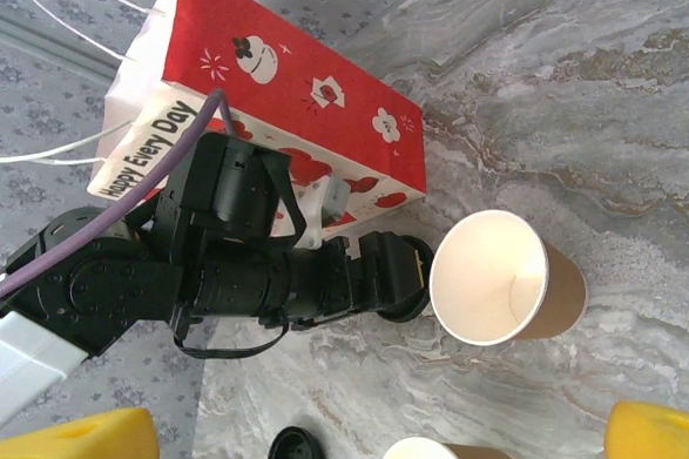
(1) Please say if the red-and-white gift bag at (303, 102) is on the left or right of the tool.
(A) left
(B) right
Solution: A
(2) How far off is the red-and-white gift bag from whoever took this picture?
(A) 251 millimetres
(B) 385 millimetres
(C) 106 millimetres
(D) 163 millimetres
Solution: B
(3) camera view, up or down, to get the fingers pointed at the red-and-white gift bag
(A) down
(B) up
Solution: B
